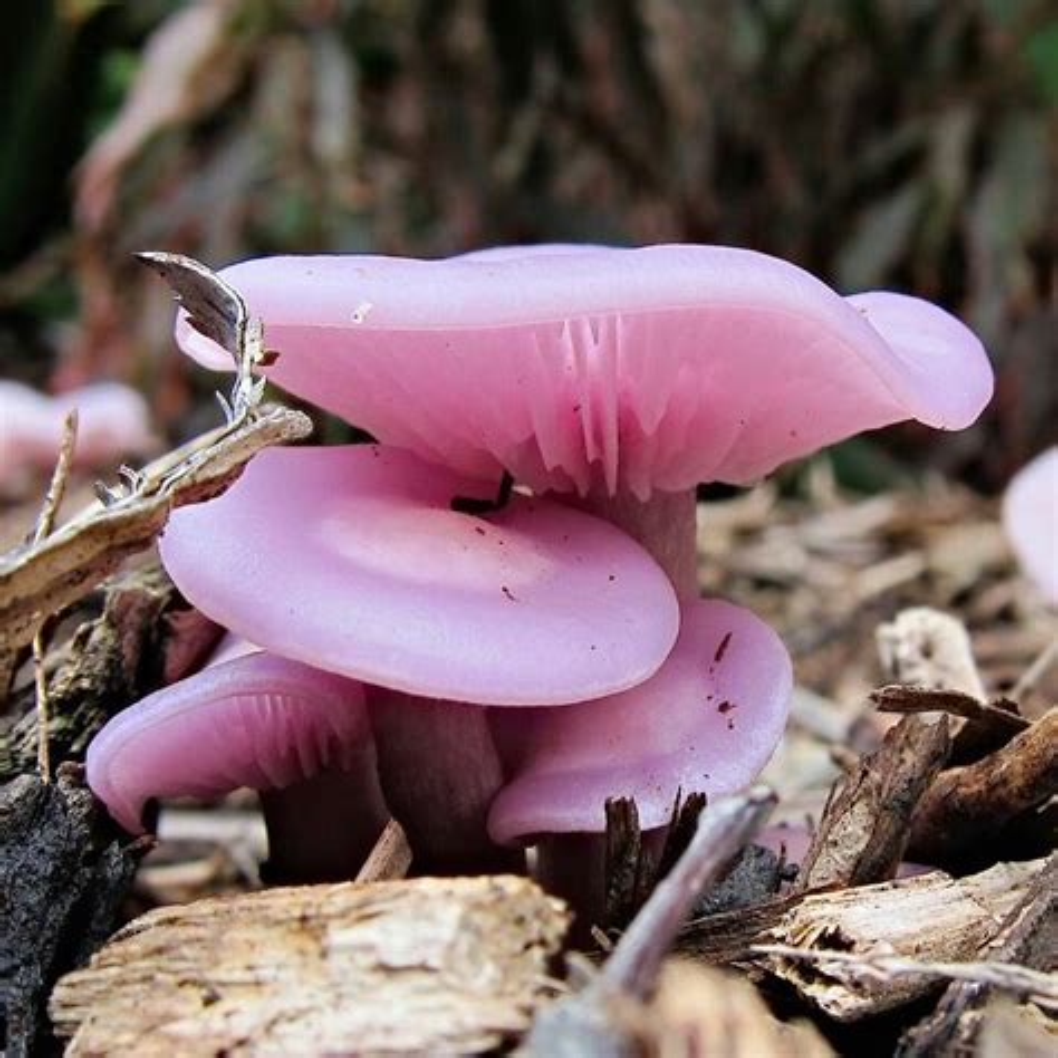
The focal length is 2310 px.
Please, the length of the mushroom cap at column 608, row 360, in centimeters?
Probably 7.6 centimeters.
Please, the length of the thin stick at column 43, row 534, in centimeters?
Probably 3.7 centimeters.
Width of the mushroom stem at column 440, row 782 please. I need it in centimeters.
It measures about 1.2 centimeters.
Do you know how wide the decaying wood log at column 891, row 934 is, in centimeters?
My estimate is 1.1 centimeters.
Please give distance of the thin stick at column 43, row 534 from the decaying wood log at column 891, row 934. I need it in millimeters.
That's roughly 89 millimeters.
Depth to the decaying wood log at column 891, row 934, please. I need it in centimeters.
Depth: 21.8 centimeters.
